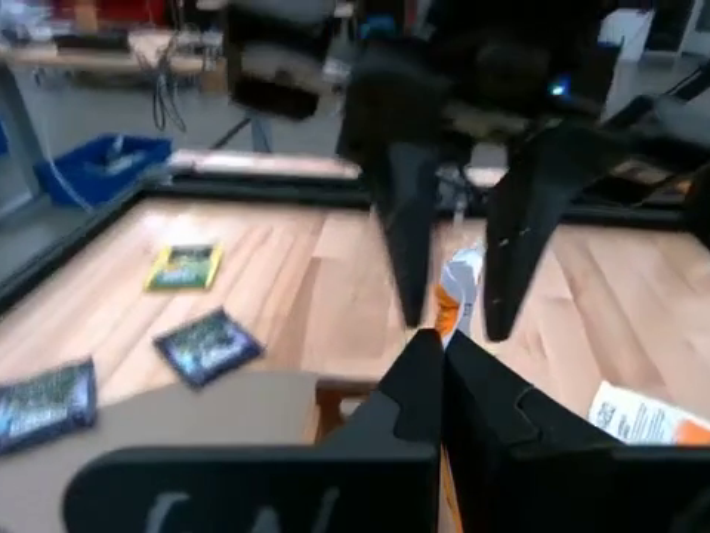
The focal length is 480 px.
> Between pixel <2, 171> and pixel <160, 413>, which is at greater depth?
pixel <2, 171>
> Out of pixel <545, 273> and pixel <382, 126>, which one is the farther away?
pixel <545, 273>
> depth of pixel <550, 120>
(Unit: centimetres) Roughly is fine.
16 cm
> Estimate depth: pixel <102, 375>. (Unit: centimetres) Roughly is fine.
39 cm
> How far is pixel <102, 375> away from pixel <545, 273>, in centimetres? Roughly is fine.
42 cm
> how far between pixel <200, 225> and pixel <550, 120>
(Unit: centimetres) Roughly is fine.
50 cm
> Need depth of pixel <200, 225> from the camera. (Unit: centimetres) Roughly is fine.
60 cm
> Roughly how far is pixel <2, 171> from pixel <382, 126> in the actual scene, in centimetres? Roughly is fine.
347 cm
